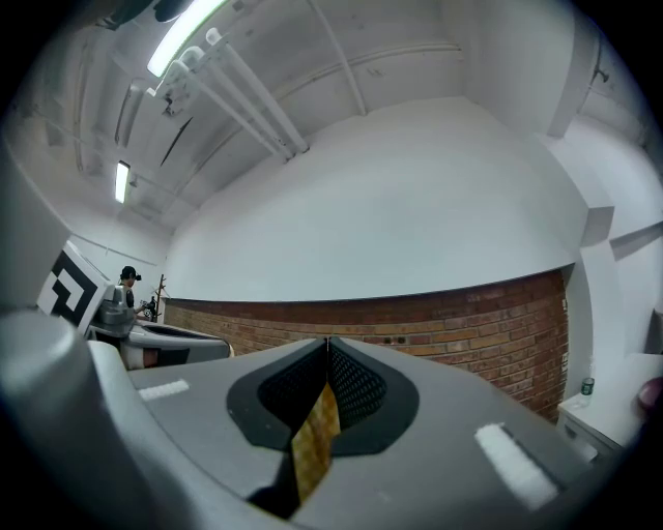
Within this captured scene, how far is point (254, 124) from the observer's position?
103.0cm

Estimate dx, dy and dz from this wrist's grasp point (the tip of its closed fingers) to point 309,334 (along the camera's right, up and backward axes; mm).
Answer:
(-131, -410, -831)

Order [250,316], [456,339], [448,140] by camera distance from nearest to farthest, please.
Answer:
1. [456,339]
2. [448,140]
3. [250,316]

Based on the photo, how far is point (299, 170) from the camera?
1235mm

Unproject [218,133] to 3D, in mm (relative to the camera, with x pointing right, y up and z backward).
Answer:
(-1287, 1479, -1241)

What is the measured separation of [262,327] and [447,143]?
1.875 metres

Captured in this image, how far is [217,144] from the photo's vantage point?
1361mm

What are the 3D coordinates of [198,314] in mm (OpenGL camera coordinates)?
(-1723, -676, -1622)

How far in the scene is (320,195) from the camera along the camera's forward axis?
1.043 metres

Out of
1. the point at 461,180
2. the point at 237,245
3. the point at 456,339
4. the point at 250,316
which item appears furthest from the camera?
the point at 237,245

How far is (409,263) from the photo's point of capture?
0.691 meters

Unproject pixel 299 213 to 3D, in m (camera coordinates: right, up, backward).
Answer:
(-0.220, 0.346, -1.074)

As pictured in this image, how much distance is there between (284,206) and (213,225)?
49.53 inches

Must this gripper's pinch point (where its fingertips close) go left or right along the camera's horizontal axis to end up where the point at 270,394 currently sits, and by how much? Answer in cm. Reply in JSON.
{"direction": "left", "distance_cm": 2.1}

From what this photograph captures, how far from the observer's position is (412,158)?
0.822 metres

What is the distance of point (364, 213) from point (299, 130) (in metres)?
1.306

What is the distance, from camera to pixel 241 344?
3.810 feet

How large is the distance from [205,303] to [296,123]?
2276mm

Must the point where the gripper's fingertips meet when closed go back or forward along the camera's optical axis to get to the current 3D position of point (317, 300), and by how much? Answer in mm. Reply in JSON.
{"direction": "forward", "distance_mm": 736}

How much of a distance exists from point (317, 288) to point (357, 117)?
5.252 feet

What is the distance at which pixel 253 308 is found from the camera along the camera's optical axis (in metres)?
1.198

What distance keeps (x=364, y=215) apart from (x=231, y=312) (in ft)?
4.703

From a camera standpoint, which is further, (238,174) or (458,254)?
(238,174)

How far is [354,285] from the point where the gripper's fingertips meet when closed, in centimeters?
68.6

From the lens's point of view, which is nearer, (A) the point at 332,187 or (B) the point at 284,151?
(A) the point at 332,187

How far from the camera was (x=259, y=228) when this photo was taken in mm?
1232

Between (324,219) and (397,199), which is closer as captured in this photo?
(397,199)
